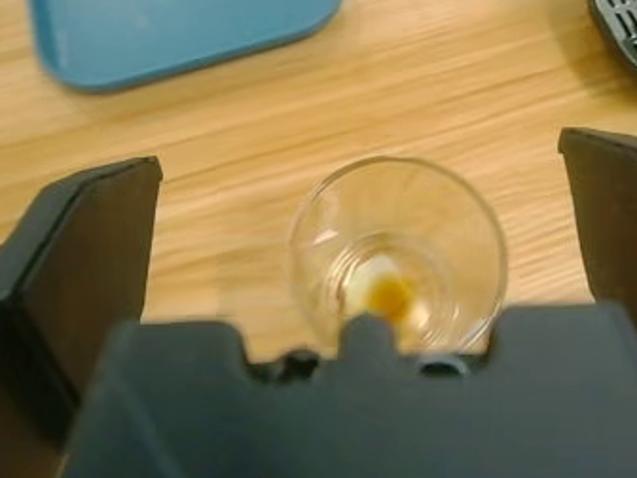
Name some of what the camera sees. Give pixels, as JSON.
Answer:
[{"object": "clear glass tumbler", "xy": [399, 251]}]

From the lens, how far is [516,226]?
0.864ft

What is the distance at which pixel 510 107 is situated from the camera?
0.919 feet

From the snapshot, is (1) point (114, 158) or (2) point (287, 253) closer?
(2) point (287, 253)

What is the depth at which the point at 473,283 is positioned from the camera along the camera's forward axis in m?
0.257

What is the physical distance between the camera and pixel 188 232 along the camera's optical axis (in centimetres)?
27.6

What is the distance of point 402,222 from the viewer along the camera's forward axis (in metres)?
0.267

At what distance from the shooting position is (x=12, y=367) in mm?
80

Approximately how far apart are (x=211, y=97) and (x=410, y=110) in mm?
105

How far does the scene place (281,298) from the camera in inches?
10.38

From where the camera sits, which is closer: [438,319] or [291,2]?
[438,319]

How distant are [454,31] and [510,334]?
27.4cm

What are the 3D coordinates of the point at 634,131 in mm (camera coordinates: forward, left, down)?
(271, -158, -54)

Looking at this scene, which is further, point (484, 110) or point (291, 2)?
point (291, 2)

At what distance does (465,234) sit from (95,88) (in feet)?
0.664

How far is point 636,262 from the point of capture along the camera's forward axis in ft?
0.297

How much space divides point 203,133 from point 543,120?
17.4 cm

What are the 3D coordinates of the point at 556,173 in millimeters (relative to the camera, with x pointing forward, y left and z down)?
(269, -117, -32)
